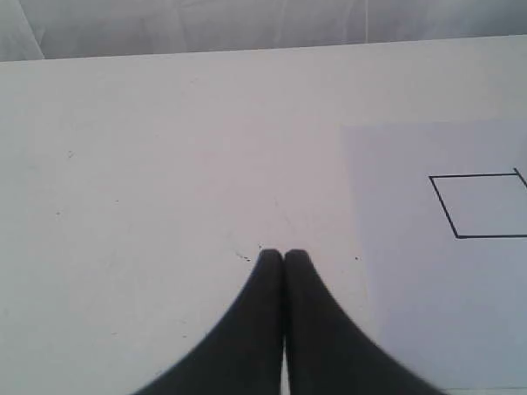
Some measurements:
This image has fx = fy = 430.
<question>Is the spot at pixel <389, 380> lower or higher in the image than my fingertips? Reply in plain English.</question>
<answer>The spot at pixel <389, 380> is lower in the image.</answer>
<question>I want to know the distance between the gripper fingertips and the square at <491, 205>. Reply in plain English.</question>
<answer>The square at <491, 205> is located 0.303 metres from the end effector's fingertips.</answer>
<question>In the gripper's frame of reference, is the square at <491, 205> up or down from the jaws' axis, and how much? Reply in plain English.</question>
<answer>The up/down offset of the square at <491, 205> from the tool axis, in the gripper frame, is 0.087 metres down.</answer>
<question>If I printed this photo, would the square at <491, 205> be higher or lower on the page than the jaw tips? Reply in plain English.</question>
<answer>The square at <491, 205> is higher in the photo.</answer>
